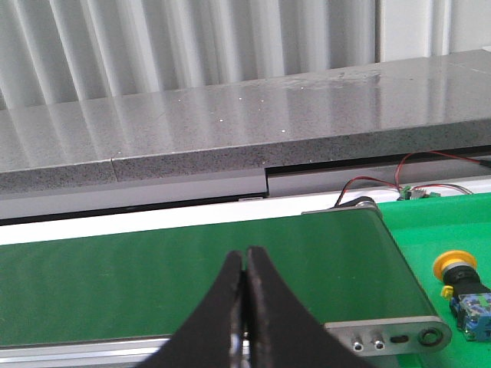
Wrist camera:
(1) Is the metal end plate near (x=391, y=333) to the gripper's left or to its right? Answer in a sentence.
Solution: With respect to the fingers, the metal end plate near (x=391, y=333) is located on the right.
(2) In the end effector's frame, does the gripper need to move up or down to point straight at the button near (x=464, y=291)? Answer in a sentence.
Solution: In the end effector's frame, the vertical direction toward the button near (x=464, y=291) is down.
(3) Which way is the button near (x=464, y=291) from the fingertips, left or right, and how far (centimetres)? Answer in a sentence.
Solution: Relative to the jaws, the side-to-side position of the button near (x=464, y=291) is 18.3 cm to the right.
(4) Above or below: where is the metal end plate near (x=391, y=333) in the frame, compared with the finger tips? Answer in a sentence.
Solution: In the frame, the metal end plate near (x=391, y=333) is below the finger tips.
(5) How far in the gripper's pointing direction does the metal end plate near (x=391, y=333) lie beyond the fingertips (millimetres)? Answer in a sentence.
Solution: The metal end plate near (x=391, y=333) lies ahead of the gripper tips, along the gripper axis, by 101 mm.
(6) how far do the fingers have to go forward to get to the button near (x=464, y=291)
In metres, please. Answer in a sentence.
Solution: Along the gripper's pointing direction, the button near (x=464, y=291) lies ahead of the fingertips by 0.170 m.
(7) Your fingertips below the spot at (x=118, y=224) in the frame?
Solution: Yes.
